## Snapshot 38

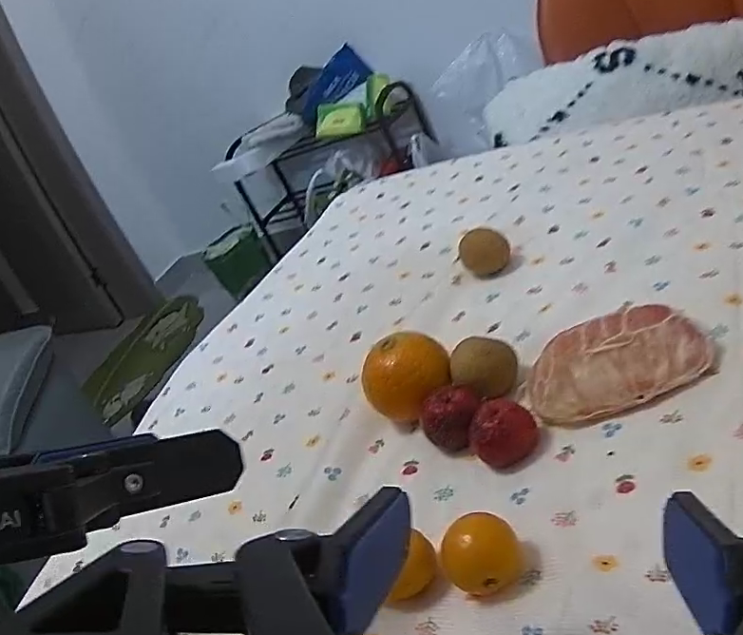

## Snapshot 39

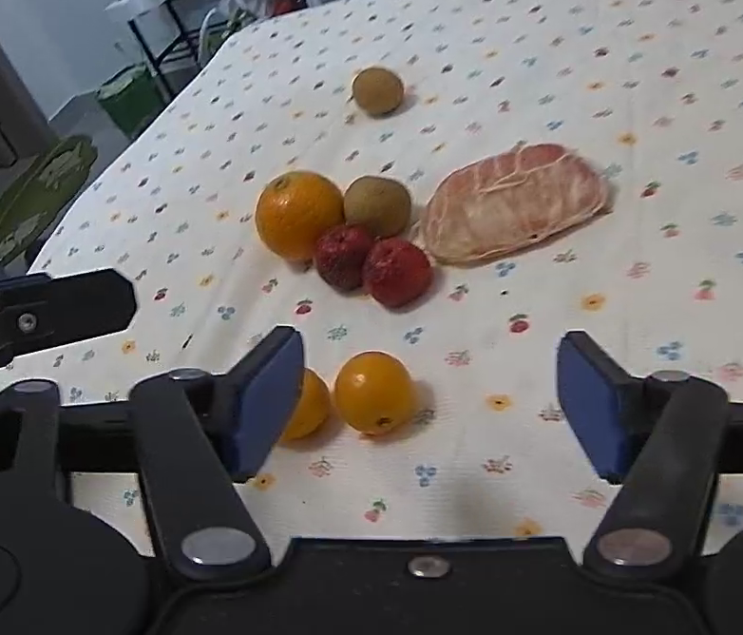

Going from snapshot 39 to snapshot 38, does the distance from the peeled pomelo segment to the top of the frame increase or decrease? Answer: increase
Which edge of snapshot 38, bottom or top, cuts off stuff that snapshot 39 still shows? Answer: bottom
